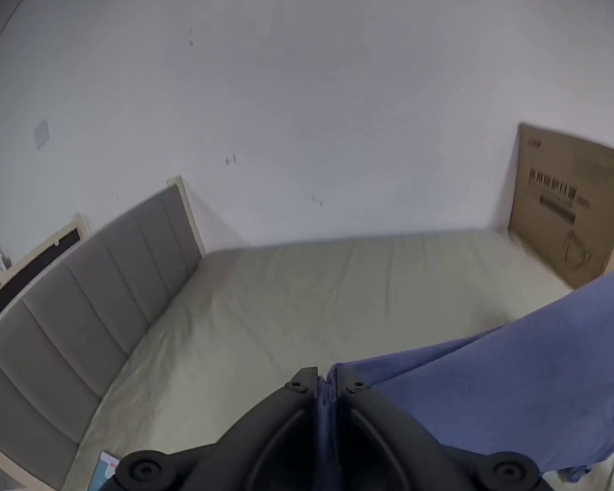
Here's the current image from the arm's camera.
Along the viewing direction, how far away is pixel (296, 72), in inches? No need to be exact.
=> 32in
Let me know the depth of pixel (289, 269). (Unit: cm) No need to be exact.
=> 93cm
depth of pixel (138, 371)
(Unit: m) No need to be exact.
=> 0.56m
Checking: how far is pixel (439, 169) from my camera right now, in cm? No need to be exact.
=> 93cm
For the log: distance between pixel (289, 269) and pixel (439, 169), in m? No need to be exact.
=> 0.73m
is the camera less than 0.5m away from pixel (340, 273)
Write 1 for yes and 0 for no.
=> 0
